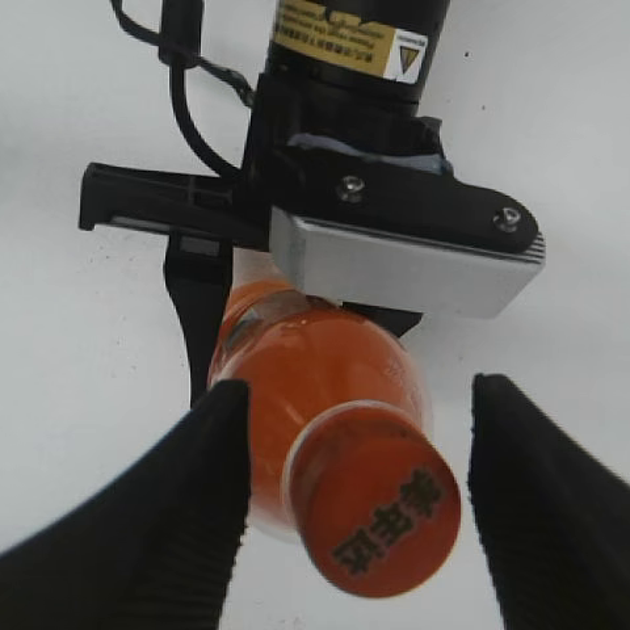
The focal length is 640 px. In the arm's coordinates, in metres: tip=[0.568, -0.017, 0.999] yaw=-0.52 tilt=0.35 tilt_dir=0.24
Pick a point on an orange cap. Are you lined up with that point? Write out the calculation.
Orange cap: pixel (376, 513)
Going straight down, the gripper lands at: (365, 427)
Error right in the image ≈ -0.002 m
Error up in the image ≈ -0.011 m
Image right, in the arm's axes = (cos(yaw), sin(yaw)) = (cos(-0.52), sin(-0.52)) = (0.868, -0.497)
Image up, in the arm's axes = (-sin(yaw), cos(yaw)) = (0.497, 0.868)
Move = error right × image right + error up × image up = -0.002 × (0.868, -0.497) + (-0.011) × (0.497, 0.868) = (-0.007, -0.009) m
Goal = tip + move = (0.568, -0.017) + (-0.007, -0.009) = (0.561, -0.026) m
Distance to move = √((-0.007)² + (-0.009)²) = 0.011 m
Lined up (within 0.02 m)? 0.011 < 0.02, so yes
